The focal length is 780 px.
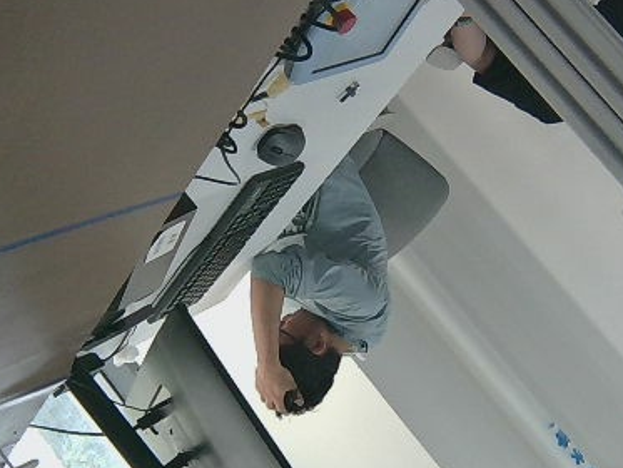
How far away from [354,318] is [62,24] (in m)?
1.419

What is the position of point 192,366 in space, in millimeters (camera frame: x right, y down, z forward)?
(-167, 188, 1096)

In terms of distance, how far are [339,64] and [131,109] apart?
478 mm

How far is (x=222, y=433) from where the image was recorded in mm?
1100

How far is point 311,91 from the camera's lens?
3.787 feet

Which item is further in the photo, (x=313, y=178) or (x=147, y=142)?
(x=313, y=178)

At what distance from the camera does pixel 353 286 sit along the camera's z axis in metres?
1.783

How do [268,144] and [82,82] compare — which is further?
[268,144]

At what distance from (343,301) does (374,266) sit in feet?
0.495

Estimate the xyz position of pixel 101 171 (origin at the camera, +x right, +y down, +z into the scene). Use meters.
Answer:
(-0.181, -0.053, 0.685)

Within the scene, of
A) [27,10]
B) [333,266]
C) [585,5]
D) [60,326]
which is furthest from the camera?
[333,266]

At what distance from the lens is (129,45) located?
0.562 metres

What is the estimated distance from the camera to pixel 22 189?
0.624 m

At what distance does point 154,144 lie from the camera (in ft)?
2.328

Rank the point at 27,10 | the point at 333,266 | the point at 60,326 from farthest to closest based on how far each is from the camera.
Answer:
1. the point at 333,266
2. the point at 60,326
3. the point at 27,10

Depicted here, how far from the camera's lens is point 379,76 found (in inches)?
51.58

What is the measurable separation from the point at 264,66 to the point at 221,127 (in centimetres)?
8.4

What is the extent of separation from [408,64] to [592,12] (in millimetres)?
826

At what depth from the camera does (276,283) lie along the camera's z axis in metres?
1.713

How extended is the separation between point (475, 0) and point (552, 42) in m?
0.065

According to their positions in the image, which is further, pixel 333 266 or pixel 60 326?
pixel 333 266

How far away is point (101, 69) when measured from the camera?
561 mm

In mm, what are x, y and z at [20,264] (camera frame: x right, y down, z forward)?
(-267, 29, 729)
